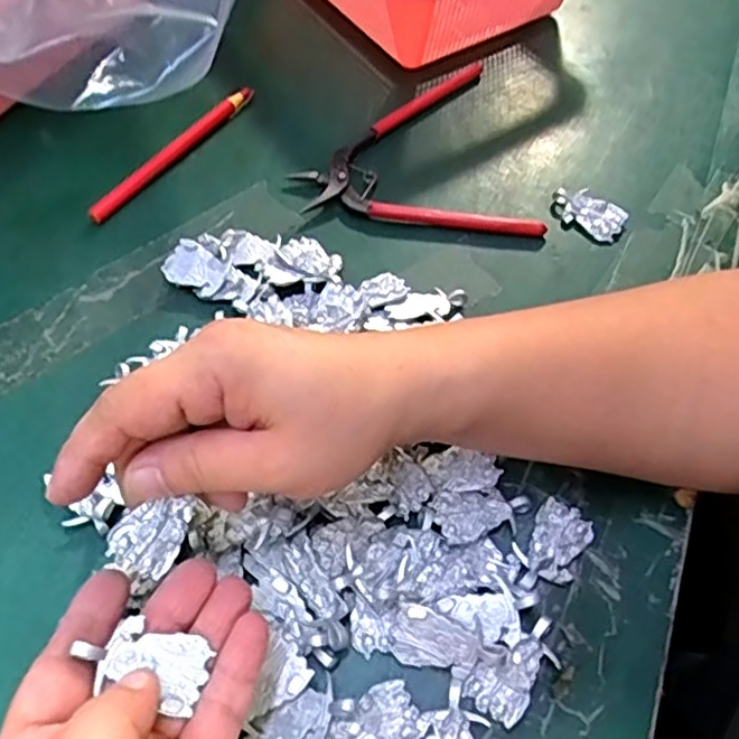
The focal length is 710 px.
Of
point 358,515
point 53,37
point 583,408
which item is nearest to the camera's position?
point 583,408

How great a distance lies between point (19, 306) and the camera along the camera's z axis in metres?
0.381

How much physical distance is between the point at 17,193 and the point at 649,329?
14.56 inches

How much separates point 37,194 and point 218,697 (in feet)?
1.079

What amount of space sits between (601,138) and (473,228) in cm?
11.9

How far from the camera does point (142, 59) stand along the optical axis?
377 millimetres

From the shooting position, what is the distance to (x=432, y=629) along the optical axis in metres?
0.271

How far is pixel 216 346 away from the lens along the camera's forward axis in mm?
226

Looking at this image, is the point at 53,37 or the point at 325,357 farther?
the point at 53,37

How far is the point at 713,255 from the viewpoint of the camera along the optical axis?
39.1 cm

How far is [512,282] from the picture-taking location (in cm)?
38.4

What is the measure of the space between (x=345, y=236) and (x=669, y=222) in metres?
0.186

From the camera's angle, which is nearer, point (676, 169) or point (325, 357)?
point (325, 357)

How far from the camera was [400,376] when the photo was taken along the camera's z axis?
24.3 cm

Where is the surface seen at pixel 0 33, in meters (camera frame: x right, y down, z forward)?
(-0.189, -0.172, 0.362)

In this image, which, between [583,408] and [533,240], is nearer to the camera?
[583,408]

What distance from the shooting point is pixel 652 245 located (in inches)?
15.57

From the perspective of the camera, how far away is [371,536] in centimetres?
29.5

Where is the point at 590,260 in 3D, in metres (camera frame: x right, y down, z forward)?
(0.123, -0.061, 0.392)

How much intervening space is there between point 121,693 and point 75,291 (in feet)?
0.792

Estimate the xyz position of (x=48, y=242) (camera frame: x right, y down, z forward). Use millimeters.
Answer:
(-183, -73, 404)

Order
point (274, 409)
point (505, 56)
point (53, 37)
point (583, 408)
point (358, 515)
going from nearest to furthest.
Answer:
1. point (274, 409)
2. point (583, 408)
3. point (358, 515)
4. point (53, 37)
5. point (505, 56)

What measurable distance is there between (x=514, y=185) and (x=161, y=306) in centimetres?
21.6
